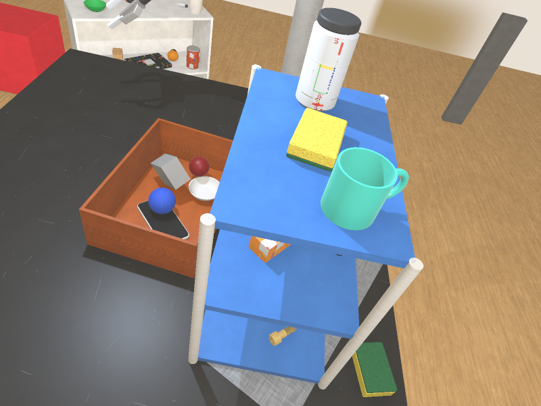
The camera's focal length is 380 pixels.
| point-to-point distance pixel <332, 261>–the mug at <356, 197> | 282 millimetres |
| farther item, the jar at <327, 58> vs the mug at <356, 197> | the jar |
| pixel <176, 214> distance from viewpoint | 990 millimetres |
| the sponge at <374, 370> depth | 778 millimetres |
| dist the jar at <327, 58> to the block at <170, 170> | 518 millimetres |
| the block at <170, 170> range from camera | 970 millimetres |
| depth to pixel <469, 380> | 1858 millimetres |
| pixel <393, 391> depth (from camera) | 758 millimetres |
